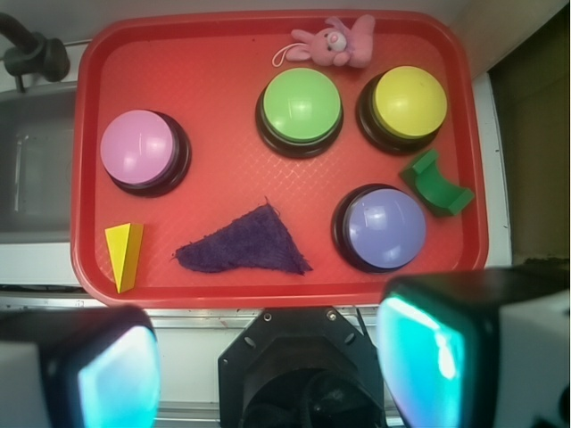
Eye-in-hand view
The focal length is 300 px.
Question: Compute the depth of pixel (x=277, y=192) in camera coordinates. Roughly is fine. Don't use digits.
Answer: thirty centimetres

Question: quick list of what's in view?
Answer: red tray, four round buttons, pink plush toy, purple cloth, green and yellow blocks, gripper, faucet and sink

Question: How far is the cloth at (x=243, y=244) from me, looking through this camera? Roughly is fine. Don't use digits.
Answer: twenty-eight centimetres

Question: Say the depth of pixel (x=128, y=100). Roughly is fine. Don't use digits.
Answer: thirty centimetres

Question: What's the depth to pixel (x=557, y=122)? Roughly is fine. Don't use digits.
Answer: twenty-six centimetres

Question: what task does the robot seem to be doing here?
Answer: It looks set up to pick up or press things on a tray, though nothing is being held yet.

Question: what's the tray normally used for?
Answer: It's normally used for carrying or serving food and drinks.

